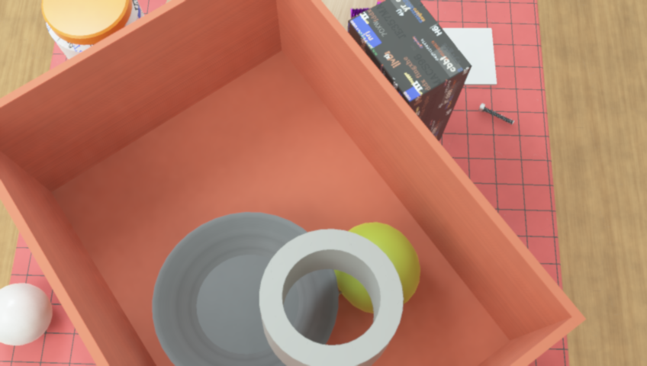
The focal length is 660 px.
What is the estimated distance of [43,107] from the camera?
55.8cm

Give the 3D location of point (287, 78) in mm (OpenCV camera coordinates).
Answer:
(-40, -115, 721)

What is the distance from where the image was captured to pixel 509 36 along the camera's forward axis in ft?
2.44

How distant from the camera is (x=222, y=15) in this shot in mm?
609

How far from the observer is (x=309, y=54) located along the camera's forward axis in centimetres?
65.2

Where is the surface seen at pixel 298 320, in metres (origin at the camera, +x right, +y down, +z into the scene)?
(-0.022, 0.124, 0.592)

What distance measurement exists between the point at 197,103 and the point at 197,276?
201 millimetres

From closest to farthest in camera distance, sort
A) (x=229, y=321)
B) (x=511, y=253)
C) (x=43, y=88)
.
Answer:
(x=511, y=253), (x=43, y=88), (x=229, y=321)

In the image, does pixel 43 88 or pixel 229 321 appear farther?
pixel 229 321

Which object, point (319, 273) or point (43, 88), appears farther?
point (319, 273)

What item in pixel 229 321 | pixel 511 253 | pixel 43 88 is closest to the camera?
pixel 511 253

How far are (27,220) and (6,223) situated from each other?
0.95 m

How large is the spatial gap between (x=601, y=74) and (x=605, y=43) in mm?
80

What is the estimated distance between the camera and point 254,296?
60.4 cm

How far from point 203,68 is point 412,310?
1.039 ft

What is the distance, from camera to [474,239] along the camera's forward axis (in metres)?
0.55

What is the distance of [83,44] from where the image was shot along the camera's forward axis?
592 mm

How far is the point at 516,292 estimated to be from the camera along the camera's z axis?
21.25 inches

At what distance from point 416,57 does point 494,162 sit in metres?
0.19

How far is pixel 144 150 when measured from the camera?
0.69 metres

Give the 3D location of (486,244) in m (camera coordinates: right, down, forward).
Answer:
(0.132, 0.050, 0.535)

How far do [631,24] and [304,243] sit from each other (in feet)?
4.22
